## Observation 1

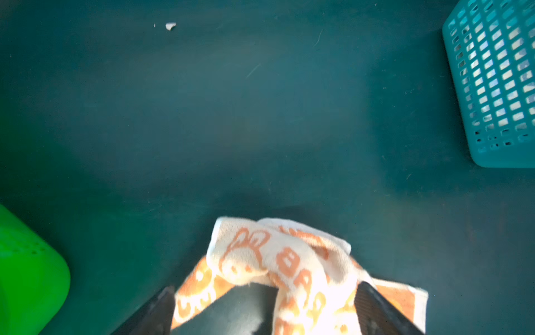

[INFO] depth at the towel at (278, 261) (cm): 13.8
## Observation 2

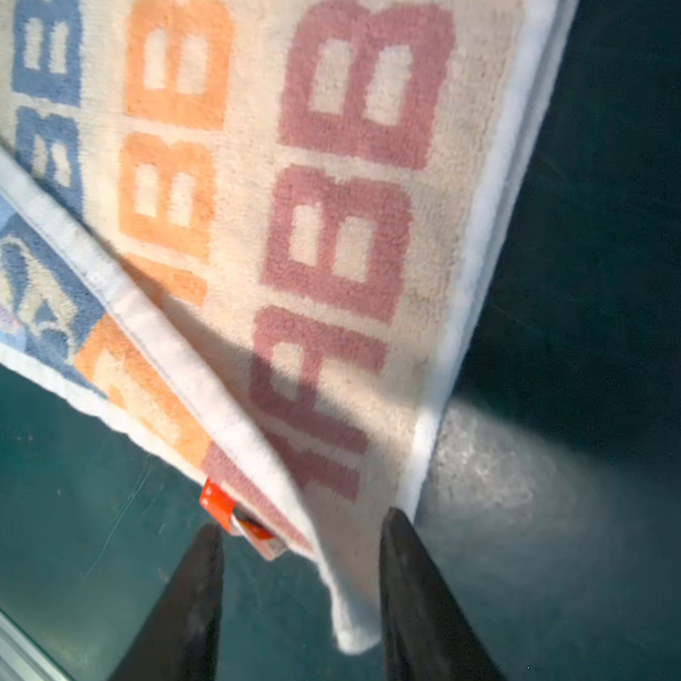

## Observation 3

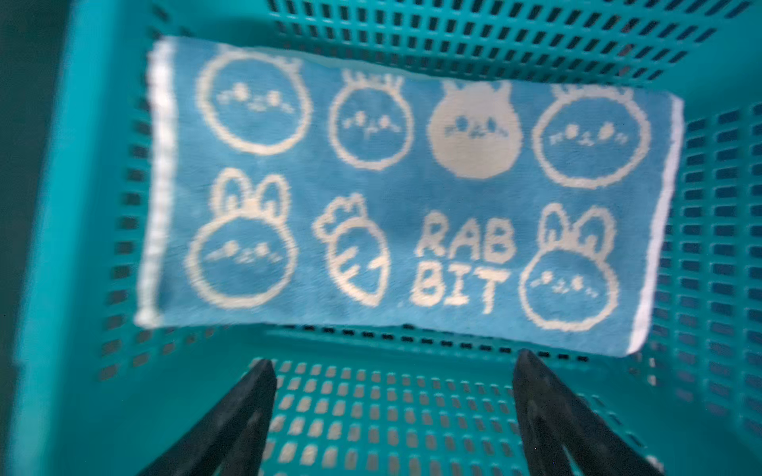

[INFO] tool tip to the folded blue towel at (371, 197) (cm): 8.5
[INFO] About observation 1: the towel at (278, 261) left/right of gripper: right
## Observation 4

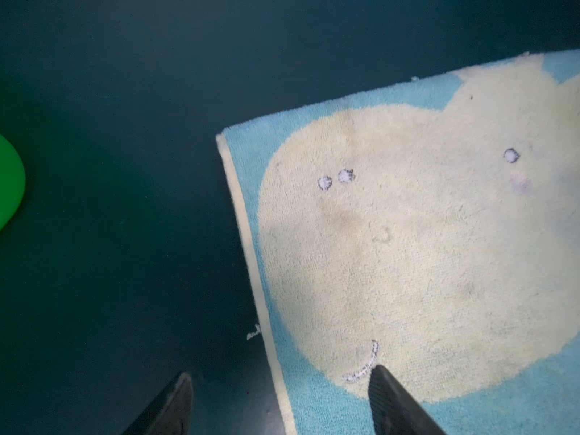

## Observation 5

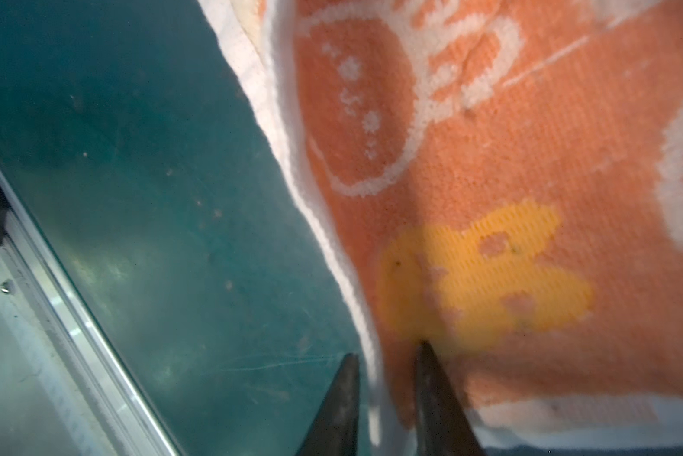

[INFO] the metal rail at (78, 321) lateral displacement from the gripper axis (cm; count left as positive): +21.1
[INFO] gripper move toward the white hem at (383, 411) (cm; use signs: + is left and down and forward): -0.1, +0.5, -0.9
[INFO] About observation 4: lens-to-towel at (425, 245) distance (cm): 15.4
